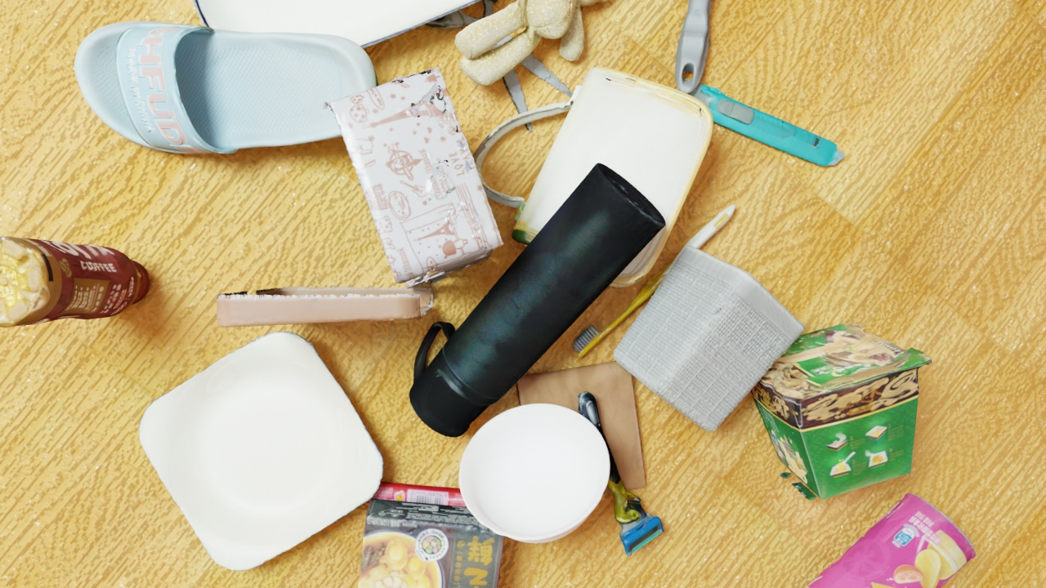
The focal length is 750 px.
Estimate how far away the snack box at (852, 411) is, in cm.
62.4
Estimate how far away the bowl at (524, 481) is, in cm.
60.2
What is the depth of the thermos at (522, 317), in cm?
58.7
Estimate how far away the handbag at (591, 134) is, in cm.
63.2
